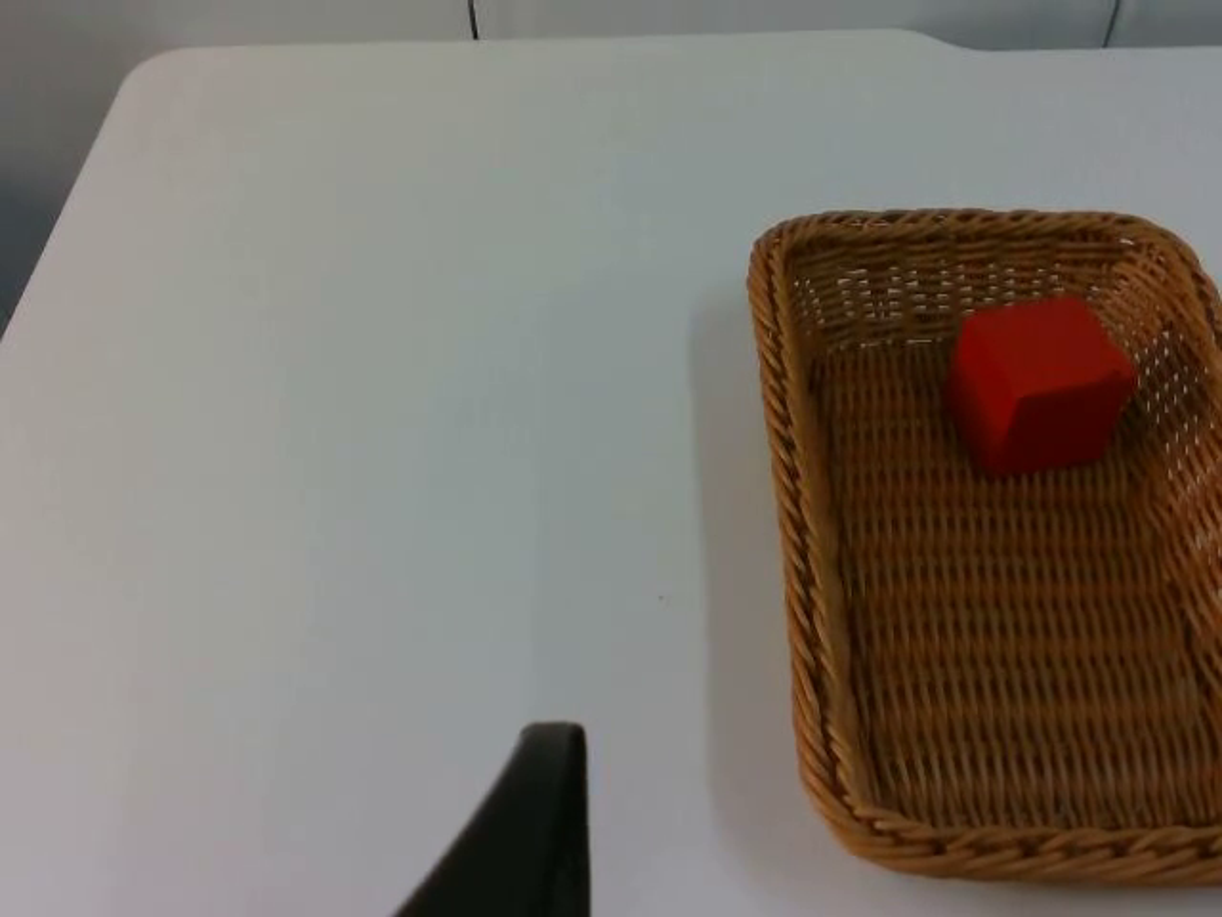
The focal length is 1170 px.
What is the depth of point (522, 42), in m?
0.73
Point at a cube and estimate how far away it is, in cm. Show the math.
Position in the image: (1035, 383)
Edges: (947, 400), (1134, 370)
Size in the image = √((1134 − 947)² + (400 − 370)²) = 189 px
Real size ≈ 7.4 cm
Depth = focal length × real size / size in the image = 1170 × 7.4 / 189 = 45.8 cm
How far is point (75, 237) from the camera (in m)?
0.61
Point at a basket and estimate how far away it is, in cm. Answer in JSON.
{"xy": [783, 480], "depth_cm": 42.9}
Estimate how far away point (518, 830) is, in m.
0.12
